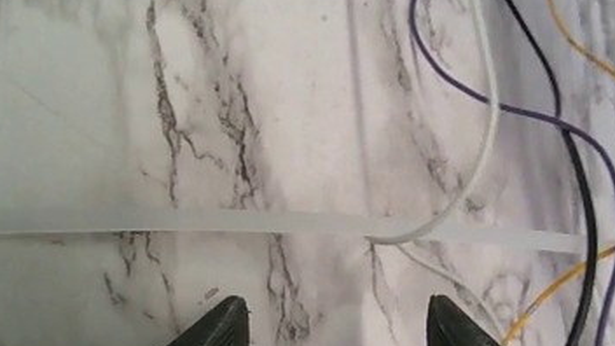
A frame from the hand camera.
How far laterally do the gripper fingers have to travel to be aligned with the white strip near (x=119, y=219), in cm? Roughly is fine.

left by 4

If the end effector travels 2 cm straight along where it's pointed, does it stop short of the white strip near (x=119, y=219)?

No

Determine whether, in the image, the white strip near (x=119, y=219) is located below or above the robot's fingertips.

Above

